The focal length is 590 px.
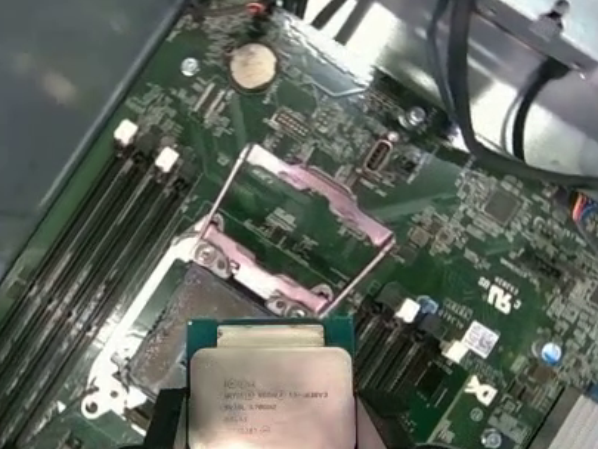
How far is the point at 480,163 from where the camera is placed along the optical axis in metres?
0.262

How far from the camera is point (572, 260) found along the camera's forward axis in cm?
26.5

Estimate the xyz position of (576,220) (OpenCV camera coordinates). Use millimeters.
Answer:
(111, -2, 248)

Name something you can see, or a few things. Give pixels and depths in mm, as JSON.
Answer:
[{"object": "cpu cover", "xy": [338, 201], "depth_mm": 256}]

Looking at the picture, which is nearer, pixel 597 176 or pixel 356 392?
pixel 356 392

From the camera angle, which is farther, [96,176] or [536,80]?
[536,80]

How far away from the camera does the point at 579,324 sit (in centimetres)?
26.5

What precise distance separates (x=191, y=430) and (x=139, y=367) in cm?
9.8

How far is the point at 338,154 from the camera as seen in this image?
257 millimetres

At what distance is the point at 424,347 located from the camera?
0.833 feet

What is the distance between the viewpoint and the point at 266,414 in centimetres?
15.6

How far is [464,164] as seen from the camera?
262 millimetres

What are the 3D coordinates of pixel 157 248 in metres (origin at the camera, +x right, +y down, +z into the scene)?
(-0.061, 0.010, 0.249)

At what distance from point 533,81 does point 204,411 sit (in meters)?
0.212

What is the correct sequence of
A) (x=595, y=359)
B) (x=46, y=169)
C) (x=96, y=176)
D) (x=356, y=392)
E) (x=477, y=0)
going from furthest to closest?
(x=595, y=359), (x=96, y=176), (x=46, y=169), (x=477, y=0), (x=356, y=392)

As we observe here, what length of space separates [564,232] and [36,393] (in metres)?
0.237

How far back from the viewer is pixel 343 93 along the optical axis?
257 mm
